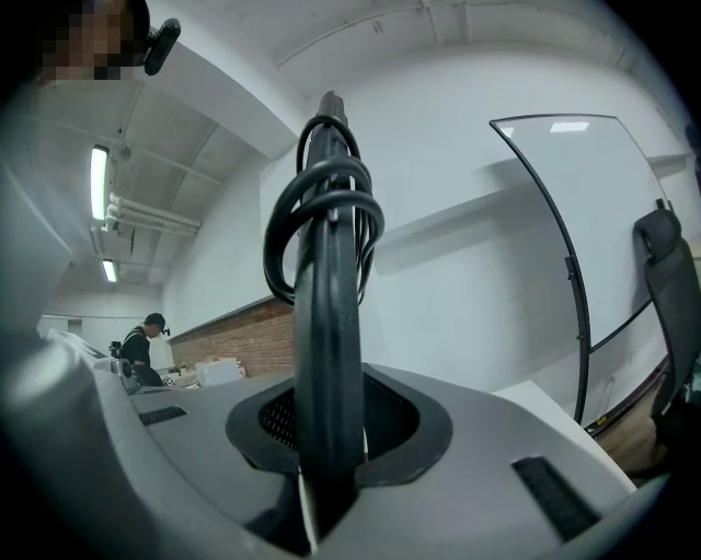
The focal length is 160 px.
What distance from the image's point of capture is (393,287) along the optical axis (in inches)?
31.35

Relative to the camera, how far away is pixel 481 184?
0.504 meters

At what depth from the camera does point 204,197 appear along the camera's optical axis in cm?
168.7

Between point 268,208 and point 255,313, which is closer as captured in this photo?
point 268,208

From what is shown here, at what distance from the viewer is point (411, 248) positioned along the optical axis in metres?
0.771

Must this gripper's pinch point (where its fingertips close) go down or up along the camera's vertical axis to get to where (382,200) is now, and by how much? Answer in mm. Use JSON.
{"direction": "up", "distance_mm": 409}

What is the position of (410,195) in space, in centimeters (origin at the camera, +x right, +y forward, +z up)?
(26.5, 63.6, 36.3)

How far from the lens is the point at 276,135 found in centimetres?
66.5

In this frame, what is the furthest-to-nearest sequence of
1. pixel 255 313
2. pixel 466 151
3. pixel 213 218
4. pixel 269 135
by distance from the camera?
pixel 213 218, pixel 255 313, pixel 269 135, pixel 466 151

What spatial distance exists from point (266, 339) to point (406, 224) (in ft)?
4.040

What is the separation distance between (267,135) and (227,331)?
1.724m

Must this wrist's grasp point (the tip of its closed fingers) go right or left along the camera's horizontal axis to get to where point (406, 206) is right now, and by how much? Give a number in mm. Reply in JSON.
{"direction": "right", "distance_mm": 254}

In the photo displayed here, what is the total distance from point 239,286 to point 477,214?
158.6 centimetres

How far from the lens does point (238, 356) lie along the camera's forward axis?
1334 mm

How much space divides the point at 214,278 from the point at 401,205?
175.2 centimetres

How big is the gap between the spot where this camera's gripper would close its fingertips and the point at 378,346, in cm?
56.7

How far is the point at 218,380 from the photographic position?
1068 millimetres

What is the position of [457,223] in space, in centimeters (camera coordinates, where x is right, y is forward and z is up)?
(51.7, 67.8, 26.8)

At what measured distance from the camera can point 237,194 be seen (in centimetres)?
138.7

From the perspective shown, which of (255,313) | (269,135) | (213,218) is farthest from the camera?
(213,218)

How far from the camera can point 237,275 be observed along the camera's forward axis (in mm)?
1182

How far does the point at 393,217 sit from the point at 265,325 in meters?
1.163

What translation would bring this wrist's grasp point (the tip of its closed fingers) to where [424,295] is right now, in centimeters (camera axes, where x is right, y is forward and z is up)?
(36.4, 62.3, -2.1)

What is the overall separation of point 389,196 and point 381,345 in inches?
24.89

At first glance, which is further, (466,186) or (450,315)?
(450,315)

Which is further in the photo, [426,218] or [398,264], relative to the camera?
[398,264]

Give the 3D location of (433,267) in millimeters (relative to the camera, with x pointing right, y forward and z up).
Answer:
(398, 721, 60)
